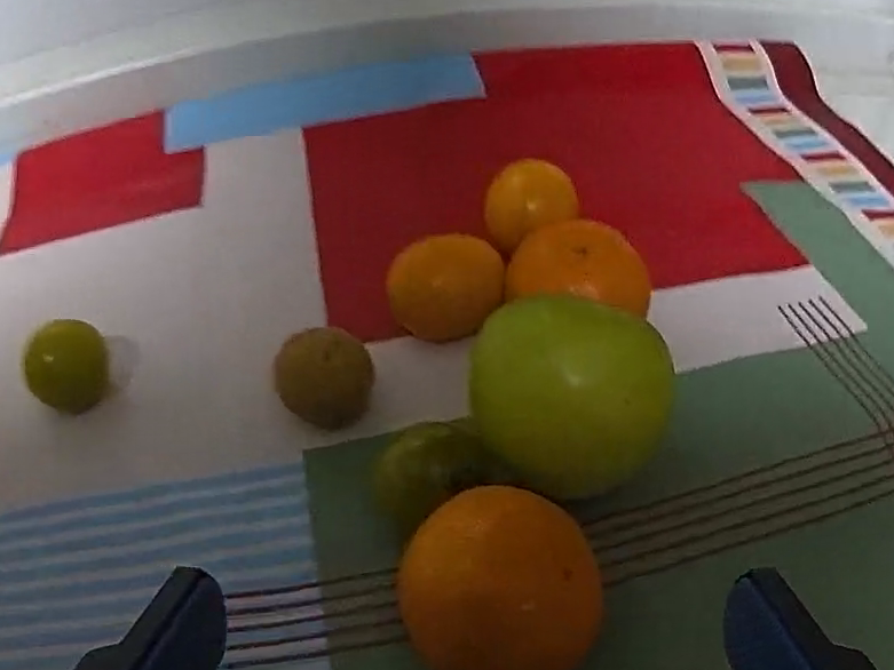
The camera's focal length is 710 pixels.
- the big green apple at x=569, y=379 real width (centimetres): 4.6
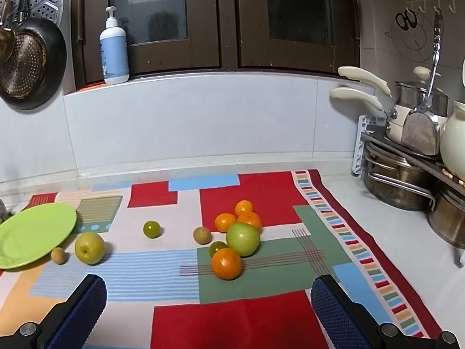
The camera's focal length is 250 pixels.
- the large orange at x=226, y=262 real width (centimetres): 4.2
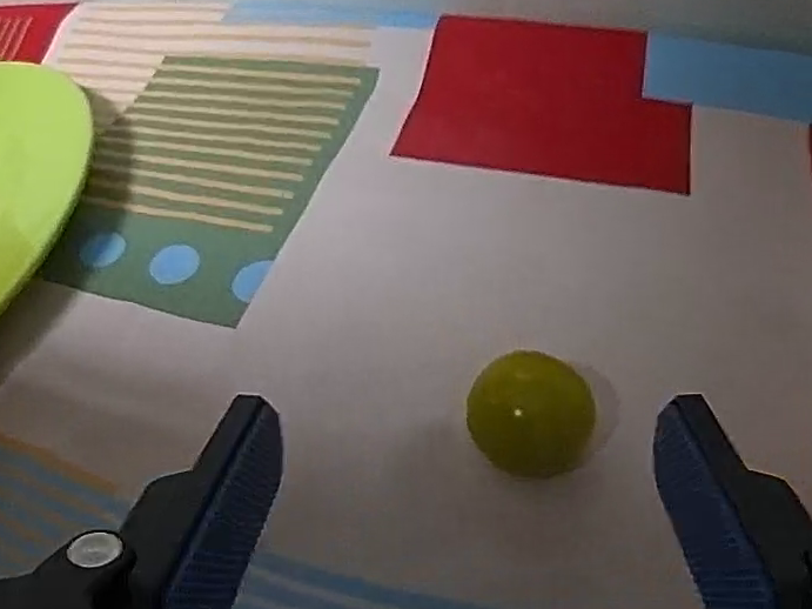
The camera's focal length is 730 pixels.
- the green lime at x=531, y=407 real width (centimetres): 2.9
